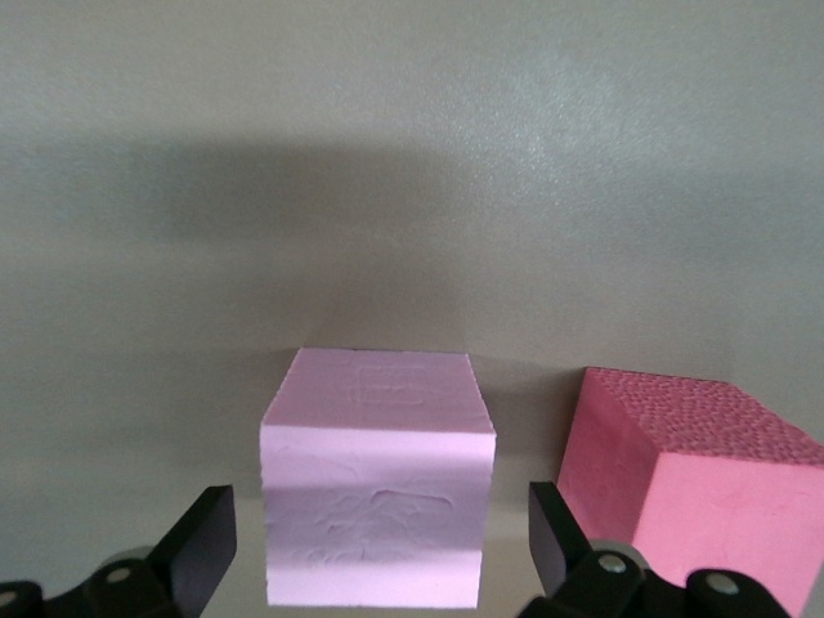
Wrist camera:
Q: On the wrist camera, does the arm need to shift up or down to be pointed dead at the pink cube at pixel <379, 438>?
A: Up.
